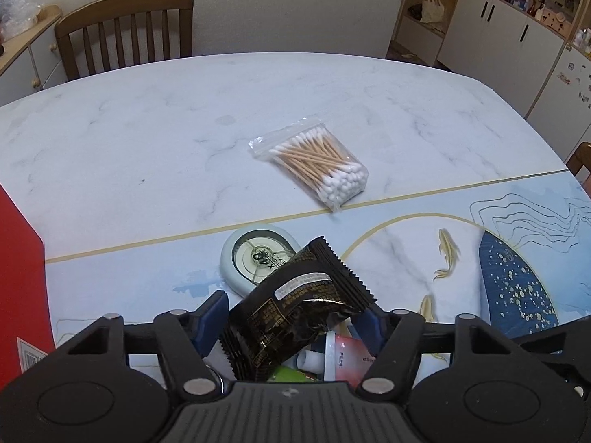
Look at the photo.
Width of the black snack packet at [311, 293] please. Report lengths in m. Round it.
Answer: 0.04 m
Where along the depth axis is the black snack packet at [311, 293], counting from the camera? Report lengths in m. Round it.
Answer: 0.13 m
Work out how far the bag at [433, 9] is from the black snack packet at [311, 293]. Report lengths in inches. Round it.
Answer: 119 in
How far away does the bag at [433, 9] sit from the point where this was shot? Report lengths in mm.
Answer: 2015 mm
